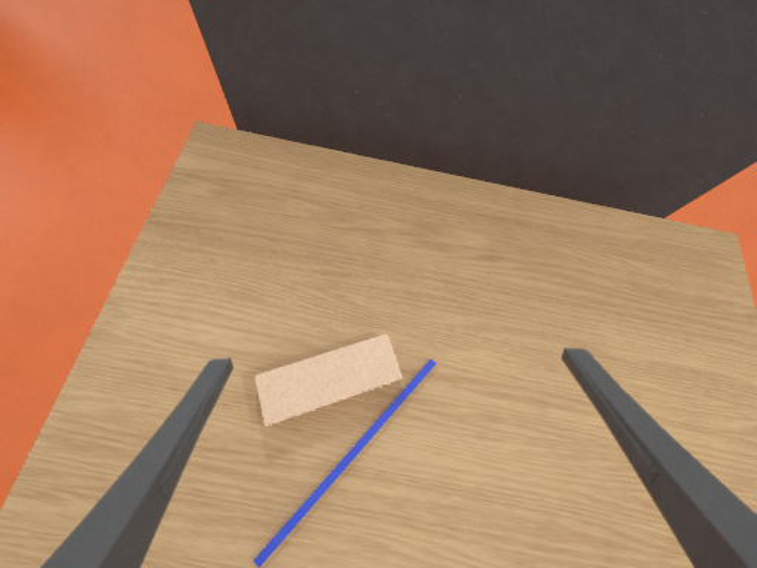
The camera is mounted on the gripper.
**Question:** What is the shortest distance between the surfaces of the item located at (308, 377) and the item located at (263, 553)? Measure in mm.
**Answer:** 10mm

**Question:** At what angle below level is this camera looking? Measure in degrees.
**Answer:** 68°

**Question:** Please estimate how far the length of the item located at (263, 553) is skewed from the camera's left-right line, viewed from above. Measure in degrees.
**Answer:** 46°

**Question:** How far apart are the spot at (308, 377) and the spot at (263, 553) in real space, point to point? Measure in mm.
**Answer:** 167mm

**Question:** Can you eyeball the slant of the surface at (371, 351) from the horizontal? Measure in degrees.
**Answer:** 0°

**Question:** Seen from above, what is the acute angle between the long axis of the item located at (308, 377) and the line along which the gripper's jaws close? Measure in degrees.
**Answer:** 17°

